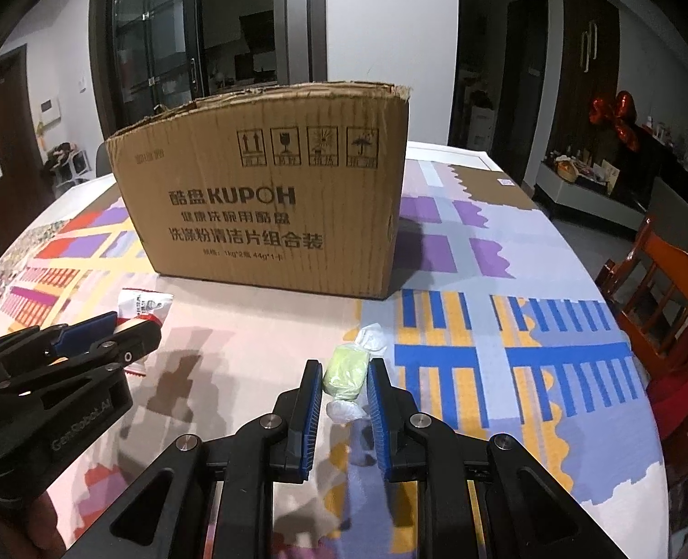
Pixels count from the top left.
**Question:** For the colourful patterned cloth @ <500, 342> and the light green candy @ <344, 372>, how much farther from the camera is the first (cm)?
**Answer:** 7.4

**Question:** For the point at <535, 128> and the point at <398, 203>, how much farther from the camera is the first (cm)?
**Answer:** 169.9

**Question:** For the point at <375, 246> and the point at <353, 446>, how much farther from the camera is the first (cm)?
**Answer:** 4.3

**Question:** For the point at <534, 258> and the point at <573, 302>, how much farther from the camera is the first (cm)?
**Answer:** 5.0

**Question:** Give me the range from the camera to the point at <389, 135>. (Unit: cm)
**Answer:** 13.3

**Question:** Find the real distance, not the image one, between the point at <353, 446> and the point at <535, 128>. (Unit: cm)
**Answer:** 286.6

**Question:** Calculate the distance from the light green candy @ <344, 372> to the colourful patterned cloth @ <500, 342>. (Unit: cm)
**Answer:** 14.1

